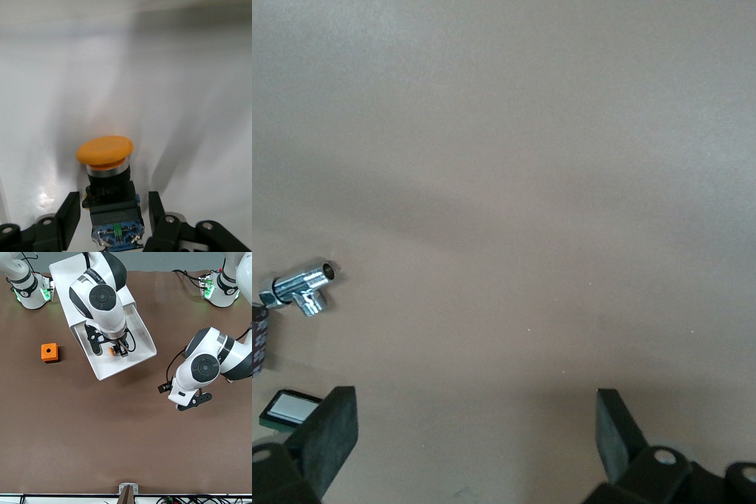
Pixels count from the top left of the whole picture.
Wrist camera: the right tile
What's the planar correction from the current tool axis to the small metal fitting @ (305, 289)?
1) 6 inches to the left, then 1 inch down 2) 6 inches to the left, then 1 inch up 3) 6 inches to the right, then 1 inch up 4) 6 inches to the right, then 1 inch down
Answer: 2) 6 inches to the left, then 1 inch up
